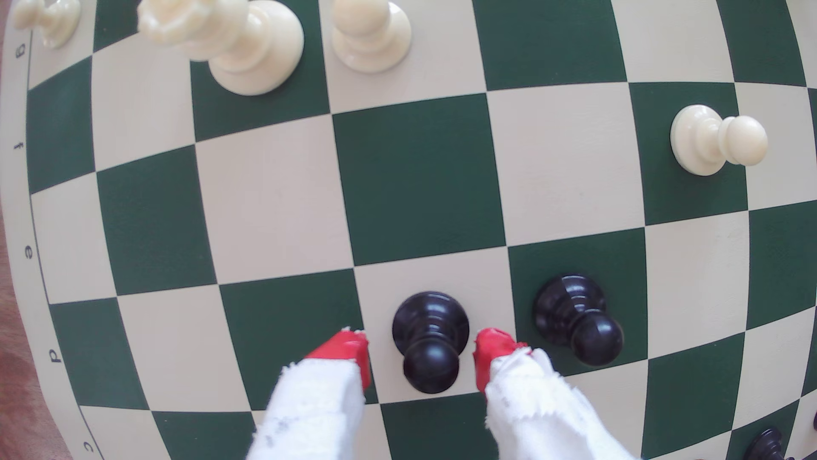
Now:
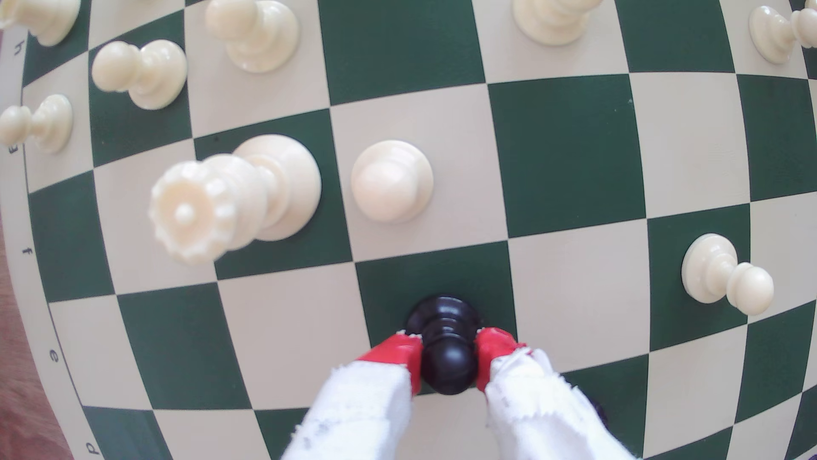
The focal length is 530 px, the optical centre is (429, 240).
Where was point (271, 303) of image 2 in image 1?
[246, 163]
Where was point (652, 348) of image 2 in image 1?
[648, 224]
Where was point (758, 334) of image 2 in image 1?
[760, 226]
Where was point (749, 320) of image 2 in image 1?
[750, 208]
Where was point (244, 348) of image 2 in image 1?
[215, 215]
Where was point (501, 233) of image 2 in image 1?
[480, 87]
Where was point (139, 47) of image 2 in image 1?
out of view
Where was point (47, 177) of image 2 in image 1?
[48, 71]
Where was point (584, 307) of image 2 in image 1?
[570, 169]
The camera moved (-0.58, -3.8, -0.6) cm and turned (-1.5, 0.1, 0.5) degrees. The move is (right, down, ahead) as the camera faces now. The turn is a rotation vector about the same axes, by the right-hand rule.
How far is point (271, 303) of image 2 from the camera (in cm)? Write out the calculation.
Same point in image 1: (246, 163)
Lens distortion: too large to triangulate
Depth by eye ≈ 12.8 cm
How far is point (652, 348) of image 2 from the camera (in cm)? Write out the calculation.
Same point in image 1: (648, 224)
Lens distortion: too large to triangulate
Depth by eye ≈ 13.2 cm
